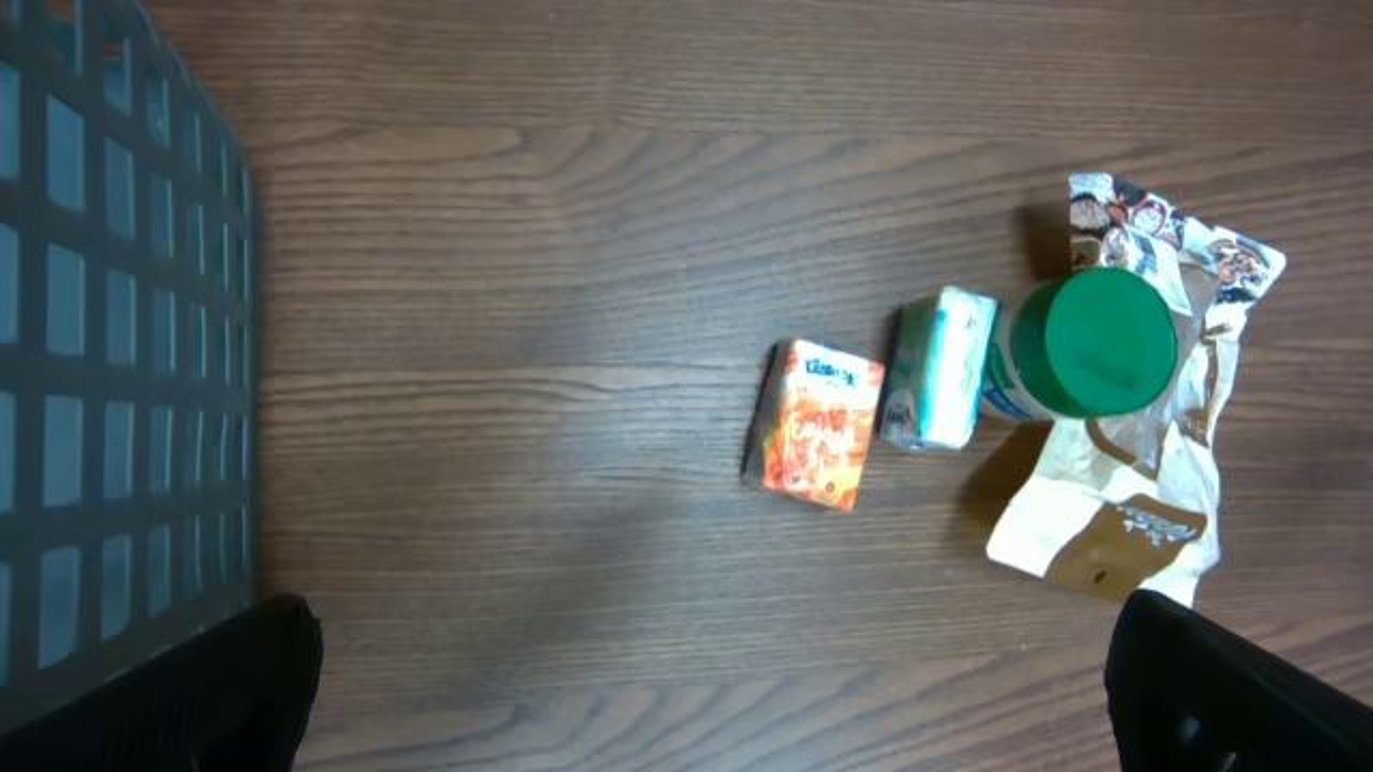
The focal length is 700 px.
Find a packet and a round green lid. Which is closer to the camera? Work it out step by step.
Packet: pixel (822, 389), depth ≈ 33.7 cm
Round green lid: pixel (1095, 324), depth ≈ 30.0 cm
Depths: 30.0 < 33.7
Answer: round green lid
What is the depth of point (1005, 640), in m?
0.373
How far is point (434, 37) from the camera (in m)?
0.350
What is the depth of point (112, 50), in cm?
18.7
